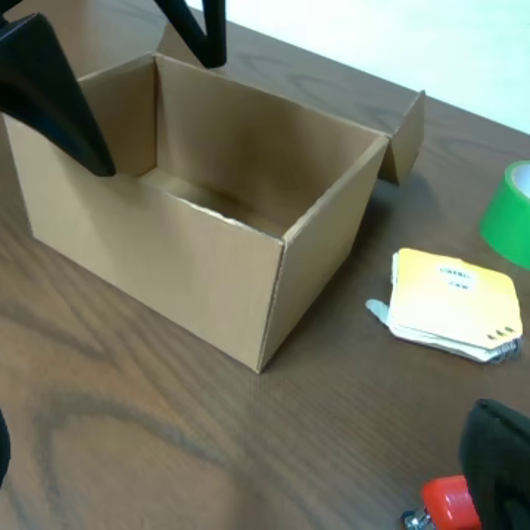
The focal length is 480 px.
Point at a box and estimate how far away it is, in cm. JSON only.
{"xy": [214, 230], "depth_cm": 23.5}
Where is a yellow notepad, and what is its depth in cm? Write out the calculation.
Pixel: (452, 311)
Edges: (393, 287), (521, 326)
Size in the image = √((521 - 393)² + (326 - 287)²) = 134 px
True size ≈ 8.0 cm
Distance = focal length · true size / size in the image = 480 · 8.0 / 134 = 28.7 cm
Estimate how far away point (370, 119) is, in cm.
53.4
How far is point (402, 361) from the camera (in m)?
0.292
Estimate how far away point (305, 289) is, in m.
0.285
